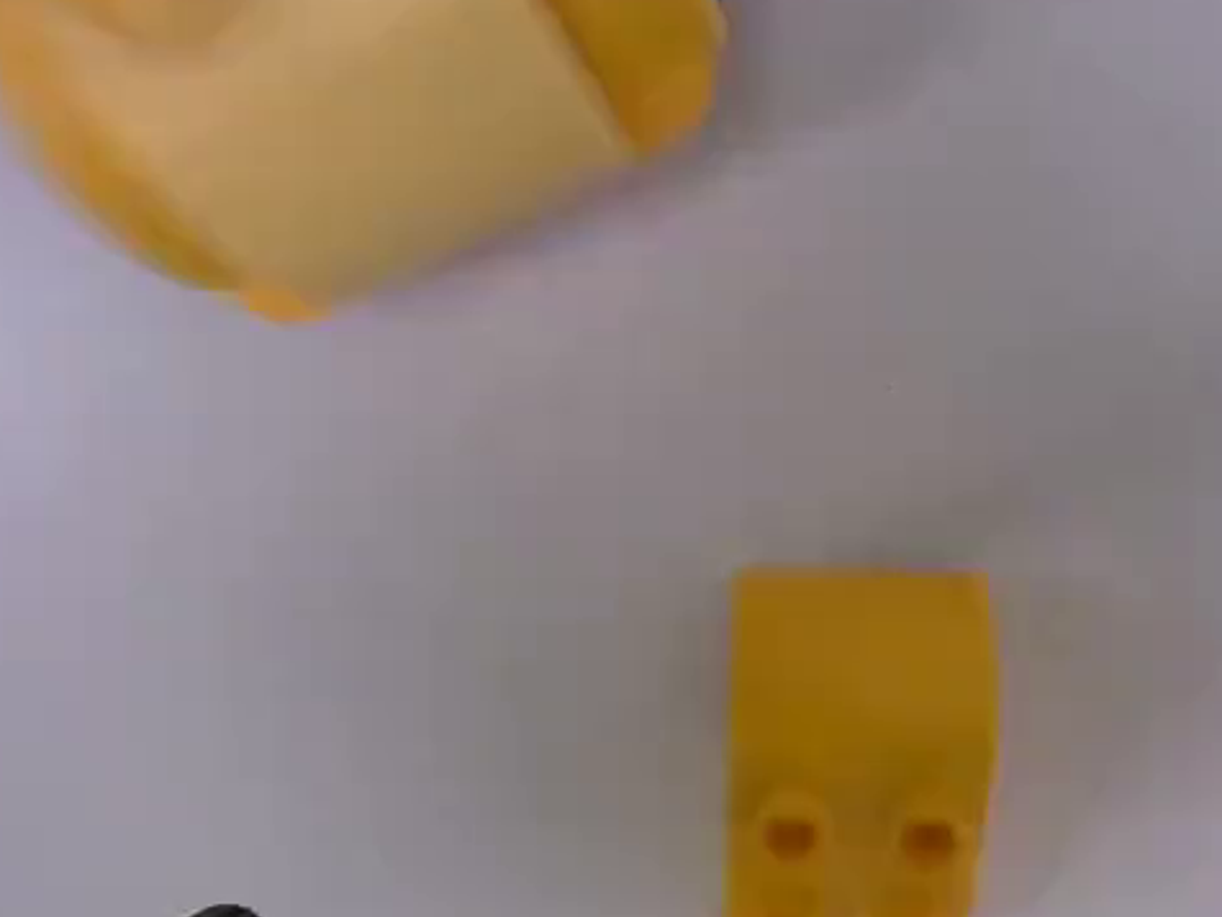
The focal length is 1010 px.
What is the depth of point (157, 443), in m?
0.122
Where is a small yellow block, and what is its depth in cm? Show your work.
Position in the image: (863, 669)
Opposite edges: (731, 774), (990, 779)
Size in pixels = √((990 - 731)² + (779 - 774)²) = 259 px
Physical size ≈ 3.0 cm
Distance = focal length · physical size / size in pixels = 1010 · 3.0 / 259 = 11.7 cm
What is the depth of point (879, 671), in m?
0.116
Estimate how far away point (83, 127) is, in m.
0.077
